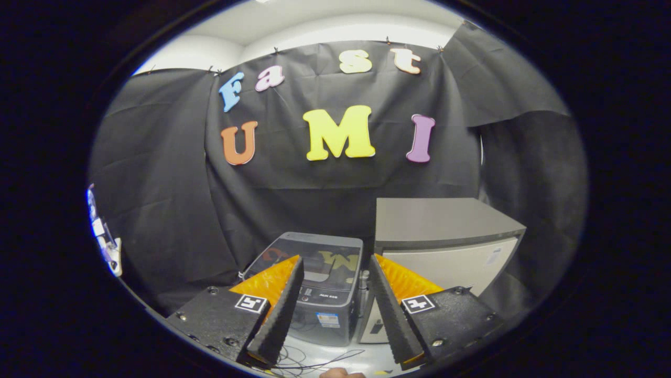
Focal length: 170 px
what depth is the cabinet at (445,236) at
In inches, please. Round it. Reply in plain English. Approximately 11 inches.
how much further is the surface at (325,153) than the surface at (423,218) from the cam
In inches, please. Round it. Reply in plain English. 20 inches behind.
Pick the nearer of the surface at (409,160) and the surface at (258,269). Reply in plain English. The surface at (258,269), it seems.
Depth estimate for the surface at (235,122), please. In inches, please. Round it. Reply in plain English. Approximately 35 inches.
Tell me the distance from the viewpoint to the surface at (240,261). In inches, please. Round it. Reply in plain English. I'd estimate 42 inches.
